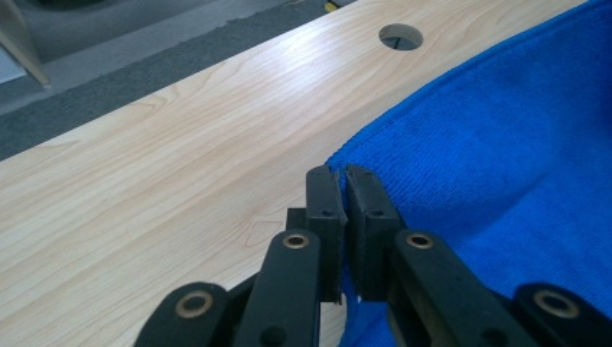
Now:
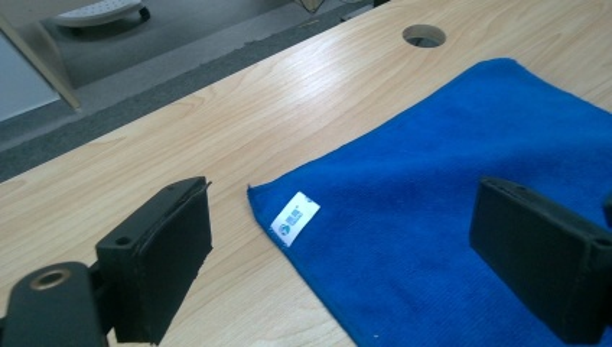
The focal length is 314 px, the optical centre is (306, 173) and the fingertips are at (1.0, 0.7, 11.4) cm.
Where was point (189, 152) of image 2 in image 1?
[147, 160]
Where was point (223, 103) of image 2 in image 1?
[186, 105]
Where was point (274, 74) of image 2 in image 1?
[243, 74]
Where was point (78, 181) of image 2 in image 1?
[25, 189]
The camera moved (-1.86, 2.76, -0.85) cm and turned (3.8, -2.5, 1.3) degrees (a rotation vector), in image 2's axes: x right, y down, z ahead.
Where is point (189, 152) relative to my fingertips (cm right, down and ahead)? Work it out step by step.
Same point in image 1: (147, 160)
Lens distortion: small
With the camera's turn undone = (147, 160) rotated by (-3.8, 2.5, -1.3) degrees = (164, 184)
Disparity in y = 184 - 152 = 32 px
Pixels from centre = 184 - 173 = 11 px
Depth = (focal length * move down - pixels from centre * move ahead) / disparity = (314 * 2.76 - 11 * (-0.85)) / 32 = (866.64 - (-9.35)) / 32 = 875.99 / 32 = 27.4 cm
Right of the camera = (x - centre x) * depth / focal length = (189 - 306) * 27.4 / 314 = -10.2 cm
Down from the camera = (y - centre y) * depth / focal length = (152 - 173) * 27.4 / 314 = -1.8 cm
Offset = (right, down, depth) - fingertips = (-10.2, -1.8, 27.4) - (1.0, 0.7, 11.4) = (-11.2, -2.5, 16.0) cm
Between the fingers? no
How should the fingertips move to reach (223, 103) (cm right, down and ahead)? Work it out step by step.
Same point in image 1: (186, 105)
Lens distortion: small
With the camera's turn undone = (186, 105) rotated by (-3.8, 2.5, -1.3) degrees = (202, 130)
Disparity in y = 130 - 103 = 27 px
Pixels from centre = 130 - 173 = -43 px
Depth = (focal length * move down - pixels from centre * move ahead) / disparity = (314 * 2.76 - (-43) * (-0.85)) / 27 = (866.64 - 36.55) / 27 = 830.09 / 27 = 30.7 cm
Right of the camera = (x - centre x) * depth / focal length = (223 - 306) * 30.7 / 314 = -8.1 cm
Down from the camera = (y - centre y) * depth / focal length = (103 - 173) * 30.7 / 314 = -6.8 cm
Offset = (right, down, depth) - fingertips = (-8.1, -6.8, 30.7) - (1.0, 0.7, 11.4) = (-9.1, -7.5, 19.3) cm
Between the fingers? no
